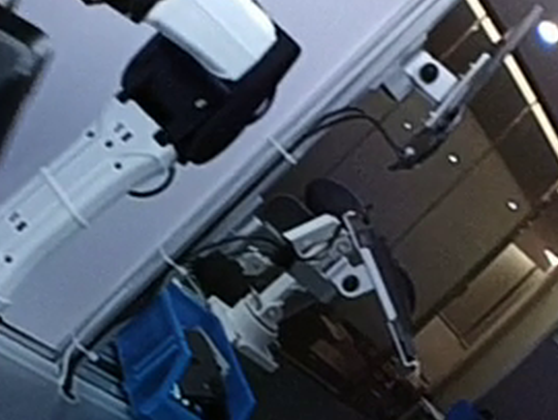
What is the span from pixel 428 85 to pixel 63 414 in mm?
564

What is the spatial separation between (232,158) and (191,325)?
13.98 inches

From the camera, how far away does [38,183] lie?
1.663ft

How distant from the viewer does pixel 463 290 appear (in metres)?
4.835

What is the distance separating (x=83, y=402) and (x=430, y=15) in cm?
61.4

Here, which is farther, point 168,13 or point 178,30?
point 178,30

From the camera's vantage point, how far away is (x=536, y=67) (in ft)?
13.916

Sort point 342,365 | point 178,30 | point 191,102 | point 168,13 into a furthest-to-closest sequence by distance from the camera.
point 342,365 → point 191,102 → point 178,30 → point 168,13

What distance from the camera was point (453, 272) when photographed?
4711 millimetres

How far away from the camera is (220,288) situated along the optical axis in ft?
4.862

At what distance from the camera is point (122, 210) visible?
0.778 m

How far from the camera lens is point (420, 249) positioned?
4501 millimetres

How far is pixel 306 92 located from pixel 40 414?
468mm

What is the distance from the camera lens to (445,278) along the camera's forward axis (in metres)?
4.706

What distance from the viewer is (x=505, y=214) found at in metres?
4.653

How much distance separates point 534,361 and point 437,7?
10.229 feet

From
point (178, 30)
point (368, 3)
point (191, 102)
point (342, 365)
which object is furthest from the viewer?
point (342, 365)

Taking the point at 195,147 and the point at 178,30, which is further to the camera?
the point at 195,147

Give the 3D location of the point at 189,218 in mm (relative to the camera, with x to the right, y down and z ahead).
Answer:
(-104, 10, 812)

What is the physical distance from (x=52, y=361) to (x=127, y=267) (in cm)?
15.3

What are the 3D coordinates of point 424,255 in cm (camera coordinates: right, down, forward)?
(95.3, 28.5, 454.0)

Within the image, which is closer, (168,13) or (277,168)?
(168,13)

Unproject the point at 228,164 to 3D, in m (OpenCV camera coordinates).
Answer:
(-0.057, -0.052, 0.800)
